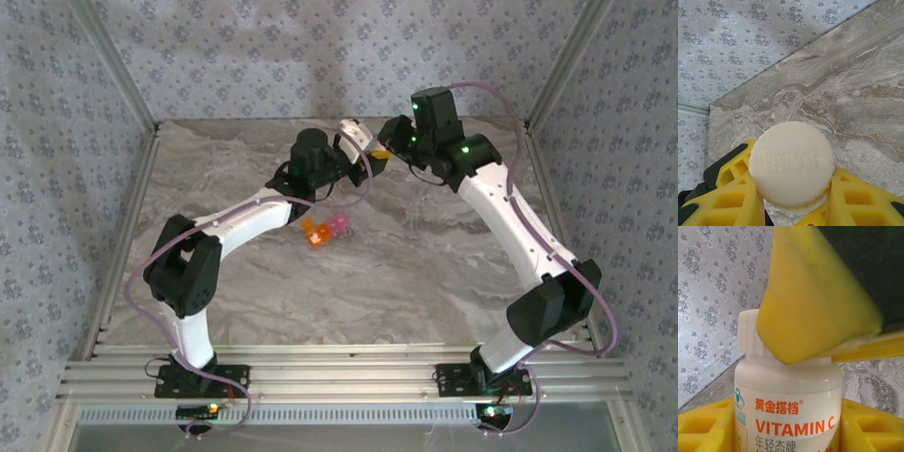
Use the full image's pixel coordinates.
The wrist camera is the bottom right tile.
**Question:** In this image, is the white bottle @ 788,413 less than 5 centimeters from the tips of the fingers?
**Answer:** yes

